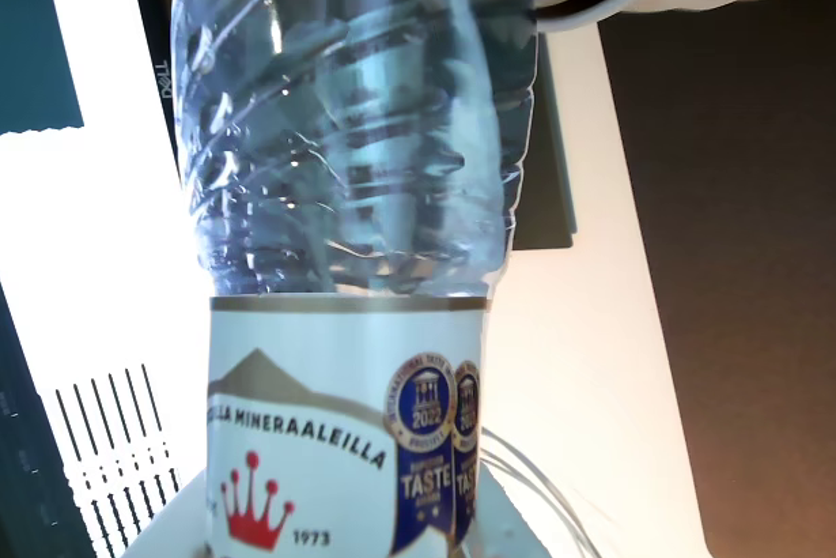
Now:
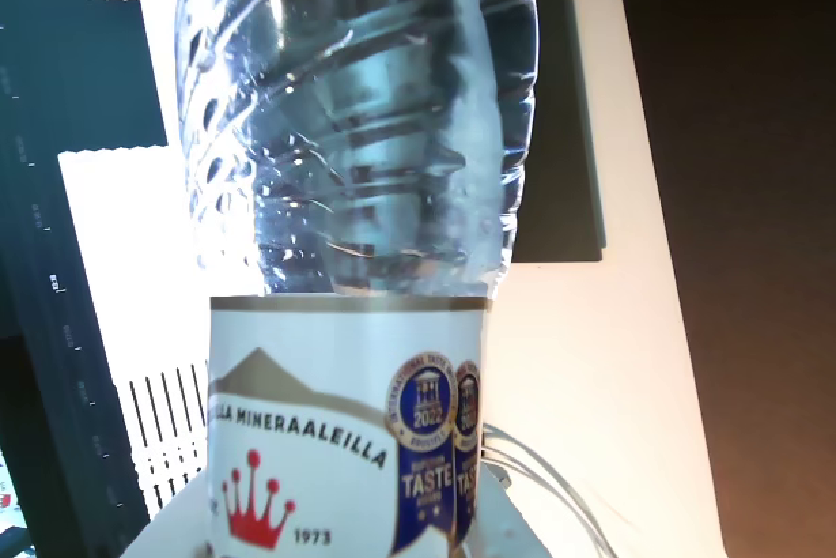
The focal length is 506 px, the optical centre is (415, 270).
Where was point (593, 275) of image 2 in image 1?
[564, 262]
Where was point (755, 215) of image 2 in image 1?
[728, 193]
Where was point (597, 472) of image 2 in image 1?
[575, 468]
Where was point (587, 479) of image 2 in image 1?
[566, 475]
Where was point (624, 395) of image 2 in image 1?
[600, 387]
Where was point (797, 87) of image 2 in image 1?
[769, 51]
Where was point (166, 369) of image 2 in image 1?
[96, 375]
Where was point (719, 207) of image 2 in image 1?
[691, 185]
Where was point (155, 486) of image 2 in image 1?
[93, 502]
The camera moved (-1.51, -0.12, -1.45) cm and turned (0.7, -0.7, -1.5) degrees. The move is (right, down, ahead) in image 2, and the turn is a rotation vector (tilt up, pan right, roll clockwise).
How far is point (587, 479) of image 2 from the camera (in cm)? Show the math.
In image 1: (566, 475)
Lens distortion: small
Without the rotation = (566, 475) rotated by (-0.7, 0.7, 1.5) degrees = (568, 487)
Parallax in x = 568 − 587 = -19 px
Pixels from centre = 568 − 415 = 153 px
Depth = (focal length × move right − pixels from centre × move ahead) / parallax = (506 × (-1.51) − 153 × (-1.45)) / (-19) = (-764.06 − (-221.85)) / (-19) = -542.21 / (-19) = 28.5 cm
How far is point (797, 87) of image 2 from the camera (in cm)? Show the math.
In image 1: (769, 51)
Lens distortion: small
Without the rotation = (769, 51) rotated by (-0.7, 0.7, 1.5) degrees = (782, 66)
Parallax in y = 66 − 87 = -21 px
Pixels from centre = 66 − 270 = -204 px
Depth = (focal length × move down − pixels from centre × move ahead) / parallax = (506 × (-0.12) − (-204) × (-1.45)) / (-21) = (-60.72 − 295.8) / (-21) = -356.52 / (-21) = 17.0 cm
